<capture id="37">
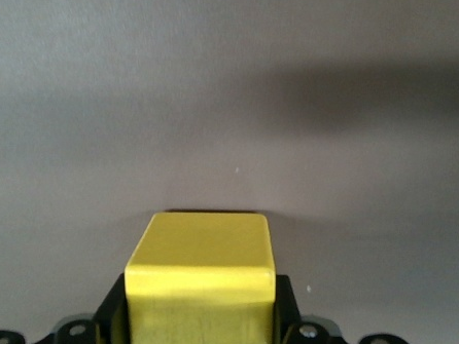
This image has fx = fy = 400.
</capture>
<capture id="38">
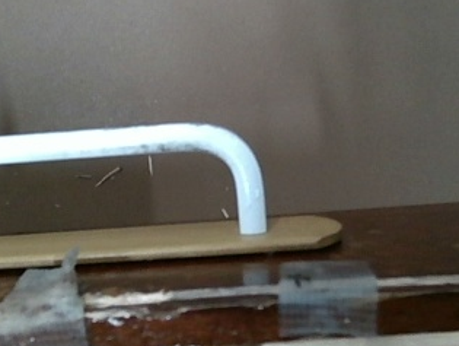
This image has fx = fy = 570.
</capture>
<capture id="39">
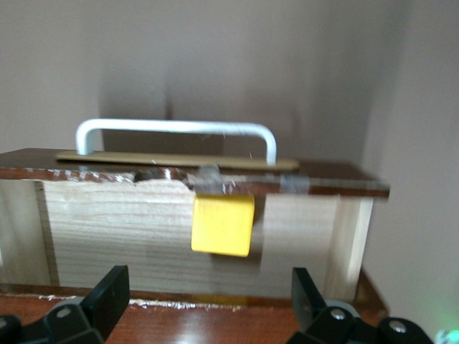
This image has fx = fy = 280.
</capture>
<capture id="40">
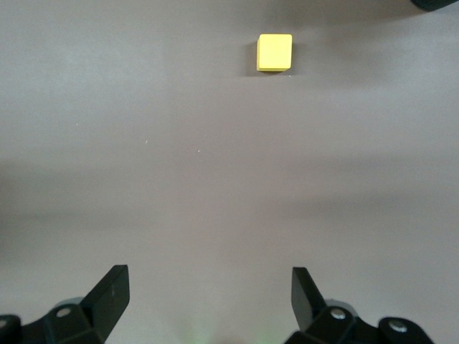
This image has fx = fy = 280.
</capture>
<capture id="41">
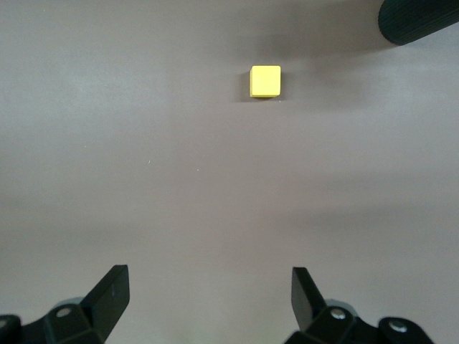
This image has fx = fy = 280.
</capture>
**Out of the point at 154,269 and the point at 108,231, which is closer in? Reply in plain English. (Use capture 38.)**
Going with the point at 154,269.

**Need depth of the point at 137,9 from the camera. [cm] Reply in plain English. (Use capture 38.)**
29.0cm from the camera.

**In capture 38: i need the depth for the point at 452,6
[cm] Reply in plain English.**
It's about 28.8cm away.

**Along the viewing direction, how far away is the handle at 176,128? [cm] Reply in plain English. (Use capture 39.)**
Close to 21.8cm.

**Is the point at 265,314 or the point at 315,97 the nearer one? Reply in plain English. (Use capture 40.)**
The point at 315,97 is nearer.

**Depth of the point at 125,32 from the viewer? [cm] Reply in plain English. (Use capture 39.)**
It's roughly 34.6cm from the lens.

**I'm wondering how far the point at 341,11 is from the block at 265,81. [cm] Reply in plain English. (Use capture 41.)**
Around 20.3cm.

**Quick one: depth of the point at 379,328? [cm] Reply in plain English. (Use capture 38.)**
Depth: 11.4cm.

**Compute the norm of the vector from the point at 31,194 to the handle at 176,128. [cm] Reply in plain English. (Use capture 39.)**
I'd say 17.3cm.

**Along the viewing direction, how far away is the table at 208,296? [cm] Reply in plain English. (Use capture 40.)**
I'd estimate 58.9cm.

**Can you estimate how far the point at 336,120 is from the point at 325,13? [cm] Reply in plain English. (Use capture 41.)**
19.7cm or so.

